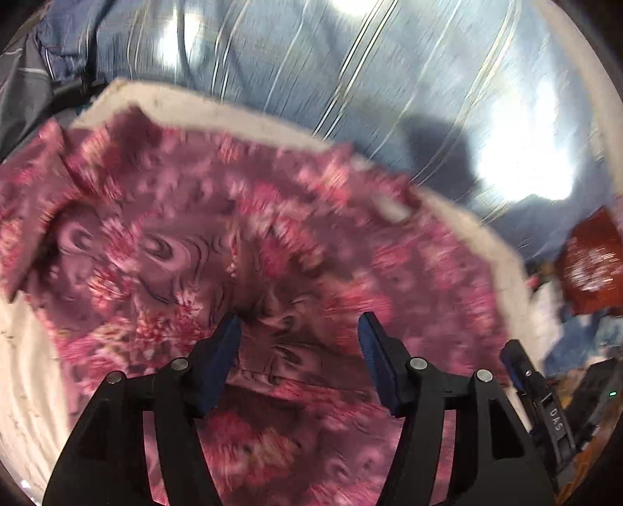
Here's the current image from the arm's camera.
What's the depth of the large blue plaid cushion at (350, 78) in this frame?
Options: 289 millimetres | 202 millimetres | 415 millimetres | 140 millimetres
202 millimetres
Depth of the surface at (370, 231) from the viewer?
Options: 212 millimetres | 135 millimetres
212 millimetres
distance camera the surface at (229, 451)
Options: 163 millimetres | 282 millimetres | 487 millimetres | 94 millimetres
94 millimetres
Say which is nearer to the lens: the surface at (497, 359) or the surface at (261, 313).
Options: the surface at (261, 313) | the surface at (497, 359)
the surface at (261, 313)
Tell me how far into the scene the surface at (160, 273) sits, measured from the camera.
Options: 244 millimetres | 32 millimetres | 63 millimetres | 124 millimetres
124 millimetres
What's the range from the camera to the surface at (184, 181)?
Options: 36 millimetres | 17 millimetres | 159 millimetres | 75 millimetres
159 millimetres
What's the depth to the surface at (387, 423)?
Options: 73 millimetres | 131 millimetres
131 millimetres
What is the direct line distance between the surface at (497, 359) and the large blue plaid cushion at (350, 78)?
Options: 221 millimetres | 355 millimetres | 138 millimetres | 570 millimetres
355 millimetres
